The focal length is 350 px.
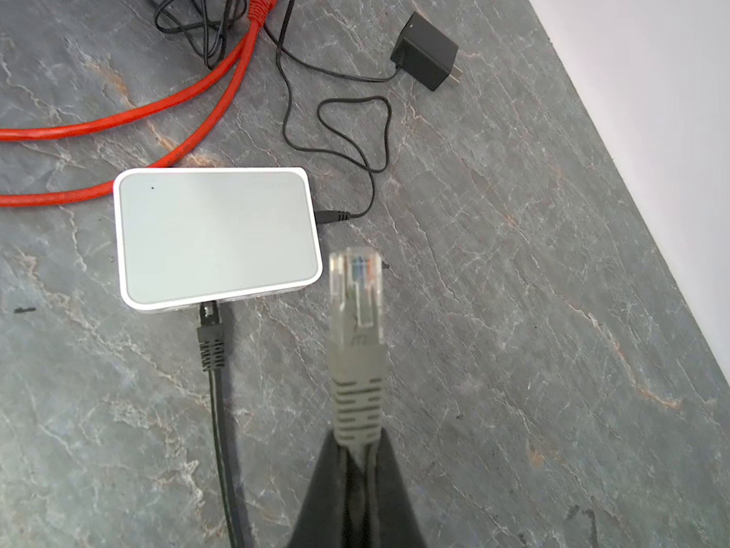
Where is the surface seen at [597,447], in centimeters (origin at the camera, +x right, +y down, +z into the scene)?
(19.9, 13.9, 32.0)

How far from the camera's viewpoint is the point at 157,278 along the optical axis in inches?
6.79

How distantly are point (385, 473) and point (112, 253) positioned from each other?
0.184 meters

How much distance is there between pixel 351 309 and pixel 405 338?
17.6 cm

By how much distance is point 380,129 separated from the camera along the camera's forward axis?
0.277m

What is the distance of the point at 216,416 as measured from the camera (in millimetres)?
184

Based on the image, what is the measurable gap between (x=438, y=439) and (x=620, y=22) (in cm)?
45.5

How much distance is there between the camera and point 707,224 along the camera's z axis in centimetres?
40.7

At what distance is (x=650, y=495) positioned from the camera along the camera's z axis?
33.8 cm

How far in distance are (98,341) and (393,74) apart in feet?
0.909

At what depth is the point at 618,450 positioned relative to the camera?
1.084 ft

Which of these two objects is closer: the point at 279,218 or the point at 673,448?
the point at 279,218

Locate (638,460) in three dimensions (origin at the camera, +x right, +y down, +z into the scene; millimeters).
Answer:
(248, 157, 340)

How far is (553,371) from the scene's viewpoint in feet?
1.026

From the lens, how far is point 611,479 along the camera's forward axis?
32.0 cm

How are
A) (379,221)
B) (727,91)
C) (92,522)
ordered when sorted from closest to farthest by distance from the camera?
(92,522) < (379,221) < (727,91)

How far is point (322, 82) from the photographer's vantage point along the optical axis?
0.261m

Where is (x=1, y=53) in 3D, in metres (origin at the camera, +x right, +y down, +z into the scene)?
(-0.197, -0.111, 0.174)

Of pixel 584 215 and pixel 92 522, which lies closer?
pixel 92 522

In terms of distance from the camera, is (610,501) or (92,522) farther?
(610,501)

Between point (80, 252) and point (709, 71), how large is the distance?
1.827 feet

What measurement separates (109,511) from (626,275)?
469 millimetres

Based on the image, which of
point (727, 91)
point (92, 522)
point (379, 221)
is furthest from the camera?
point (727, 91)
